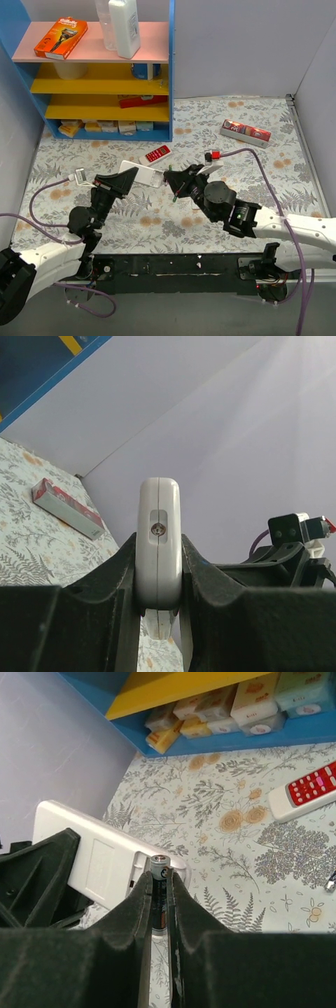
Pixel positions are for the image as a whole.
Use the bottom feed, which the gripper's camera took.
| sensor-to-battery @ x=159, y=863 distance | 0.140 meters |
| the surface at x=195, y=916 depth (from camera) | 0.091 meters |
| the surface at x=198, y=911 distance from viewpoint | 0.096 meters |
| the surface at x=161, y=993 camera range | 0.399 meters |
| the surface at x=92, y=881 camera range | 0.206 meters |
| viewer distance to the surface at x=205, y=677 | 0.429 meters |
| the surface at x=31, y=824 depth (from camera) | 0.658 meters |
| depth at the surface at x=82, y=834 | 0.203 meters |
